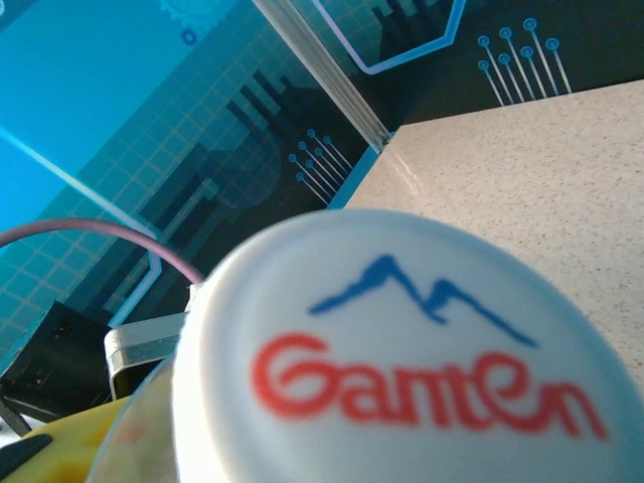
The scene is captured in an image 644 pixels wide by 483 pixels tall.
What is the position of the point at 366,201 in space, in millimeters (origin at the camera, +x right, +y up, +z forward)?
(86, 87, 788)

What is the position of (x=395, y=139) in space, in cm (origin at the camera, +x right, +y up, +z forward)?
(16.0, 23.5, 87.0)

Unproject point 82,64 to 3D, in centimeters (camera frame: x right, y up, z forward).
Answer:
(-38.8, 29.1, 62.7)

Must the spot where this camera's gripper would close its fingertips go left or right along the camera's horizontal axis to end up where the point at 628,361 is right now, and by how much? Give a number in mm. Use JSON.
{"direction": "right", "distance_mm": 264}

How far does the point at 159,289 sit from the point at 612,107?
2.511 ft

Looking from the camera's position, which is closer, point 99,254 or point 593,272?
point 593,272

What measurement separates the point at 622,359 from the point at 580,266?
4.34 inches

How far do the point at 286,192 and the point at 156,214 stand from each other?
26.9cm

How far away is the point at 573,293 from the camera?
40.7cm

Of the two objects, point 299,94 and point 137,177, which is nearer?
point 137,177

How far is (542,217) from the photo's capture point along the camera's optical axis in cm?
48.8

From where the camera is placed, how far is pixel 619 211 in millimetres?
428

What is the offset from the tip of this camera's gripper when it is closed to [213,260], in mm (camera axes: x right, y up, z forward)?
(-217, 6, 682)

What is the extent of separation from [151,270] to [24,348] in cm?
52.6

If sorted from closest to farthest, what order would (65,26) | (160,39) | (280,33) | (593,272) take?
(593,272) < (65,26) < (160,39) < (280,33)

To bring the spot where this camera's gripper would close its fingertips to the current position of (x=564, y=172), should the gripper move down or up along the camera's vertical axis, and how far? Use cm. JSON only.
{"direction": "up", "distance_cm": 13.0}

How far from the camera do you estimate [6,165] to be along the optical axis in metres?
0.585

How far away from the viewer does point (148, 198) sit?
27.54 inches

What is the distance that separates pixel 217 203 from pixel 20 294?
349 millimetres

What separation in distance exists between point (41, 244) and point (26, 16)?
13.44 inches

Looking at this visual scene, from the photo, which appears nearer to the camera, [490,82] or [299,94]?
[490,82]

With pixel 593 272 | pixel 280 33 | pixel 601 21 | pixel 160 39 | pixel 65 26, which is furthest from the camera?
pixel 280 33

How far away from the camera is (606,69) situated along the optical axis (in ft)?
1.770

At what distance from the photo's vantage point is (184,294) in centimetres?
74.8

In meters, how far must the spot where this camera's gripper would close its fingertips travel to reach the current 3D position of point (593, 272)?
0.420

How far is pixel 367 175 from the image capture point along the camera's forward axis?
2.799 ft

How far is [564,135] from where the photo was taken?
54.9cm
